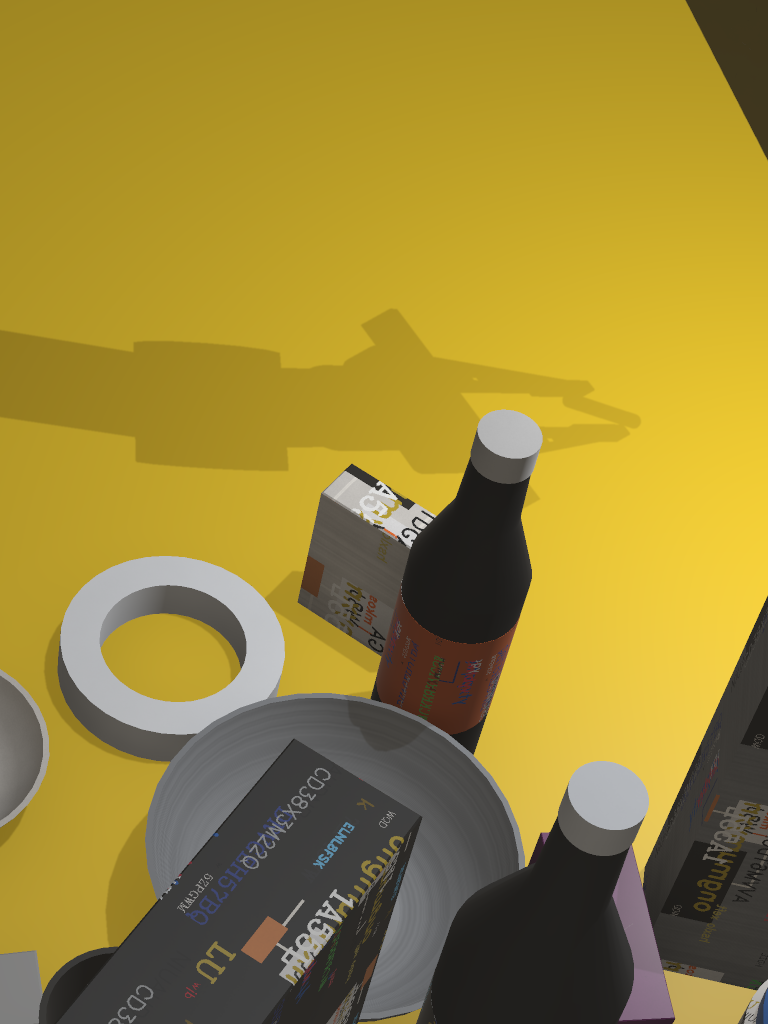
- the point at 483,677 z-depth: 115.7 centimeters
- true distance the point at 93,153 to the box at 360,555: 40.4 centimeters
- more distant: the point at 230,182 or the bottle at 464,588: the point at 230,182
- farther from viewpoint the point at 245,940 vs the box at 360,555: the box at 360,555
